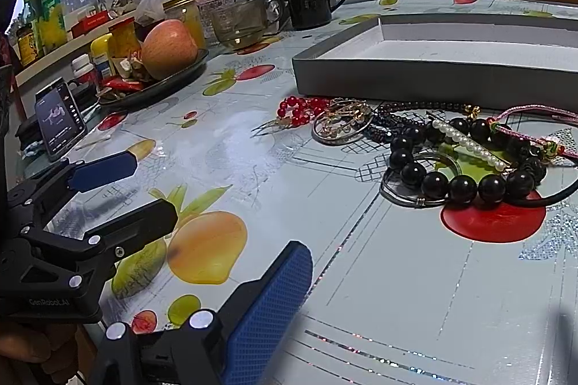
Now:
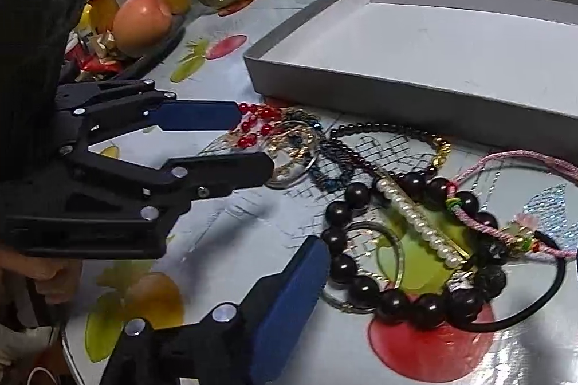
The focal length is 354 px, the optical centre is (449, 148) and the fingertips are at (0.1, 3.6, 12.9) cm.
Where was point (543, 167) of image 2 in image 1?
[550, 119]
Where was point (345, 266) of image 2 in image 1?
[416, 169]
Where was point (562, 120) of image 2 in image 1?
[560, 76]
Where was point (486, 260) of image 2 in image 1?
[527, 158]
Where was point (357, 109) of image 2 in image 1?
[394, 97]
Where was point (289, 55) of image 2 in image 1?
[335, 57]
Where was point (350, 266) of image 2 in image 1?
[420, 170]
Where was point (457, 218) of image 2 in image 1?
[500, 136]
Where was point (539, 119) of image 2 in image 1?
[541, 78]
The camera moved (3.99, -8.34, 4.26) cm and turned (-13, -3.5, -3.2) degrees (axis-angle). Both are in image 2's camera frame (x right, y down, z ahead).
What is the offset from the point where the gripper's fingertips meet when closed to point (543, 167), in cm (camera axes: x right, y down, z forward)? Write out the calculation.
In image 1: (550, 119)
Lens distortion: small
With the camera's turn undone = (550, 119) rotated by (13, 3.5, 3.2) degrees = (583, 41)
Parallax in y = 41 - 167 = -126 px
Pixels from centre = 41 - 148 = -107 px
Depth = (focal length * move down - pixels from centre * move ahead) / parallax = (354 * (-8.34) - (-107) * 4.26) / (-126) = (-2952.36 - (-455.82)) / (-126) = -2496.54 / (-126) = 19.8 cm
Right of the camera = (x - centre x) * depth / focal length = (543 - 449) * 19.8 / 354 = 5.3 cm
Down from the camera = (y - centre y) * depth / focal length = (167 - 148) * 19.8 / 354 = 1.1 cm
Offset = (right, down, depth) - fingertips = (5.3, 1.1, 19.8) - (0.1, 3.6, 12.9) = (5.2, -2.5, 6.9) cm
Between the fingers? no
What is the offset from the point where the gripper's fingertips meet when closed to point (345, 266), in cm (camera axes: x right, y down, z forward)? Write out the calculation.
In image 1: (416, 169)
Lens distortion: small
With the camera's turn undone = (416, 169) rotated by (13, 3.5, 3.2) degrees = (439, 87)
Parallax in y = 87 - 266 = -179 px
Pixels from centre = 87 - 148 = -61 px
Depth = (focal length * move down - pixels from centre * move ahead) / parallax = (354 * (-8.34) - (-61) * 4.26) / (-179) = (-2952.36 - (-259.86)) / (-179) = -2692.5 / (-179) = 15.0 cm
Right of the camera ~ -4.7 cm
Down from the camera ~ 5.4 cm
Offset = (right, down, depth) - fingertips = (-4.7, 5.4, 15.0) - (0.1, 3.6, 12.9) = (-4.8, 1.8, 2.1) cm
Between the fingers? no
